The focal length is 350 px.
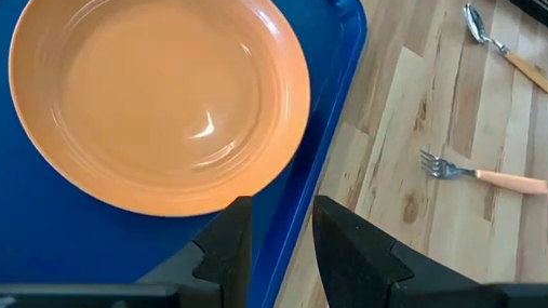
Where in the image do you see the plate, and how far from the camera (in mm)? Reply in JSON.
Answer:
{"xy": [160, 78], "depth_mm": 317}

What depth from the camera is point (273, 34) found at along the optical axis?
0.35 metres

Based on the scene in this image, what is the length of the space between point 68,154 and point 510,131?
0.53 m

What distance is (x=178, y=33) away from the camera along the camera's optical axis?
0.34m

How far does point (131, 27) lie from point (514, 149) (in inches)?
19.57

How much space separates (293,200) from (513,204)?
31.1cm

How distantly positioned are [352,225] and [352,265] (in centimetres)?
1.1

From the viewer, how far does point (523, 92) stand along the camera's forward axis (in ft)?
1.72

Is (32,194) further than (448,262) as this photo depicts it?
No

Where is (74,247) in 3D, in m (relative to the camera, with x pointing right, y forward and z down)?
(-0.156, 0.263, 0.072)

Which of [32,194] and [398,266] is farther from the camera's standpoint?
[32,194]

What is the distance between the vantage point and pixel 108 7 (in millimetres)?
310

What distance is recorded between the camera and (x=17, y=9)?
0.956 feet

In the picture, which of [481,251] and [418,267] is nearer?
[418,267]

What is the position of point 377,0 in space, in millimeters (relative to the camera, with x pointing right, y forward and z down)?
(136, 465, -202)

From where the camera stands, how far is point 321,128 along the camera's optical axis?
359 millimetres

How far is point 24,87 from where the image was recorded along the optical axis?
0.820ft

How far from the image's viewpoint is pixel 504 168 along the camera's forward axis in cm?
46.7
